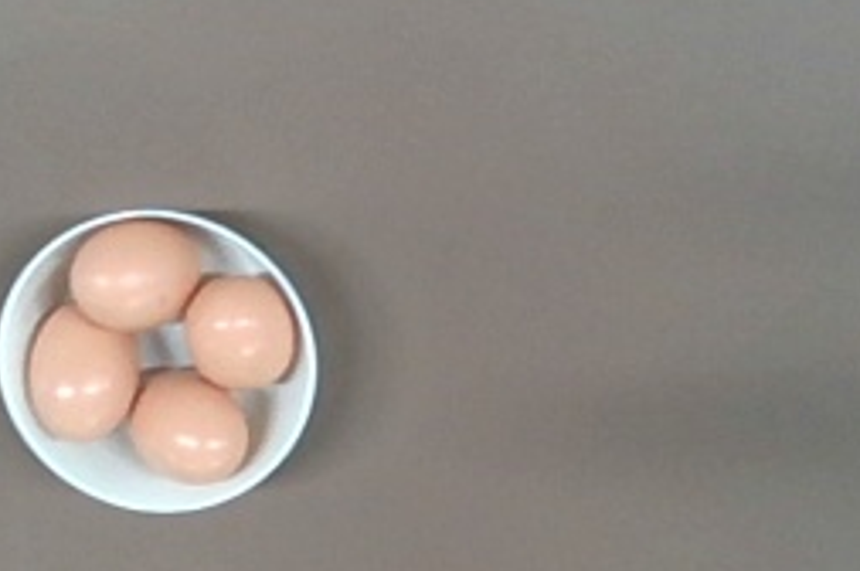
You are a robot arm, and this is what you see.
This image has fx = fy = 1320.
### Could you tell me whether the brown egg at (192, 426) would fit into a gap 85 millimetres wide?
yes

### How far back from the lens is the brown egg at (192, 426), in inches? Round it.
19 inches

